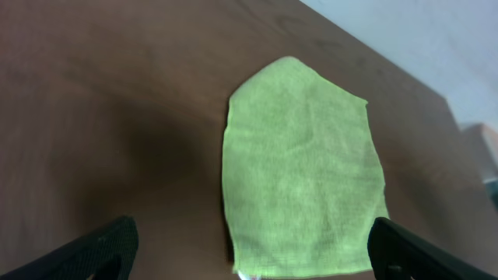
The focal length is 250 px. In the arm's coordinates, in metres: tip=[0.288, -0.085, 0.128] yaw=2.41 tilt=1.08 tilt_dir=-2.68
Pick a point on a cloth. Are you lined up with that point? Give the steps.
Cloth: at (303, 178)
Going straight down, the gripper lands at: (145, 254)
Offset right in the picture ≈ 0.179 m
Offset up in the picture ≈ 0.102 m
Picture right, in the arm's axes = (cos(yaw), sin(yaw)) = (cos(2.41), sin(2.41)) = (-0.744, 0.668)
Picture up, in the arm's axes = (-sin(yaw), cos(yaw)) = (-0.668, -0.744)
Move = offset right × picture right + offset up × picture up = 0.179 × (-0.744, 0.668) + 0.102 × (-0.668, -0.744) = (-0.201, 0.044) m
Goal = tip + move = (0.288, -0.085) + (-0.201, 0.044) = (0.087, -0.041) m
Length of the move = √((-0.201)² + 0.044²) = 0.206 m
Lined up (within 0.02 m)? 0.206 ≥ 0.02, so no
